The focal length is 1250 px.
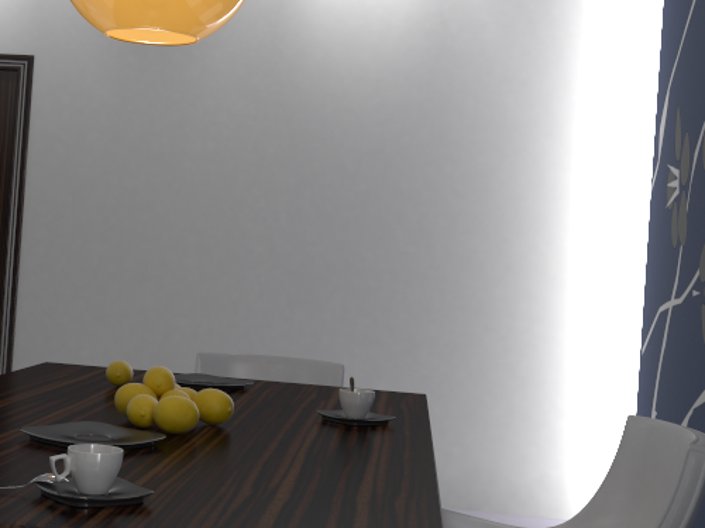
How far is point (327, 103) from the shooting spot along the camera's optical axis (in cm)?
606

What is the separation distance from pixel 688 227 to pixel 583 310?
1.19 meters

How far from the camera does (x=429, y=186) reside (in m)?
6.04

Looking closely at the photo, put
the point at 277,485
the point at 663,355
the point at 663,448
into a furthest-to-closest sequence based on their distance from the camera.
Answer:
the point at 663,355, the point at 663,448, the point at 277,485

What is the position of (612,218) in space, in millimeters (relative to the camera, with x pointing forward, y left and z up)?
(6005, -1207, 213)

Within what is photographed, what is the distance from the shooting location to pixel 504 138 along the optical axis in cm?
603

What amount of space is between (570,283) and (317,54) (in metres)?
1.62

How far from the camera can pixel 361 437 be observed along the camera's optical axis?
2.65 meters

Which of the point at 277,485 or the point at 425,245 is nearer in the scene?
the point at 277,485

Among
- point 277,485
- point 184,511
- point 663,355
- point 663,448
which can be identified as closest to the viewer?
point 184,511

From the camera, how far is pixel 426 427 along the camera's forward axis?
2.89m

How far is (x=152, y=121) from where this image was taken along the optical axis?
20.0ft

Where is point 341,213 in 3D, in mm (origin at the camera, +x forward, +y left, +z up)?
(6061, 54, 246)

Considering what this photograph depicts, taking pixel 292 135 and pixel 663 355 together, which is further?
pixel 292 135

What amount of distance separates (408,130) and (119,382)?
10.4ft

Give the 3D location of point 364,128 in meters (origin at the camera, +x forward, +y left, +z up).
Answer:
(6.05, -0.06, 0.65)

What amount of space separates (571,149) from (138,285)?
2175 millimetres

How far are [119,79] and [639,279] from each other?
267cm

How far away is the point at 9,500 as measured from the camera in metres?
1.73

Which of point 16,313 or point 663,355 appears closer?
point 663,355

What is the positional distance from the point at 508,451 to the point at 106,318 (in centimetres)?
204

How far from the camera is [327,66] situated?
19.9ft

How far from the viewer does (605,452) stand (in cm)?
601
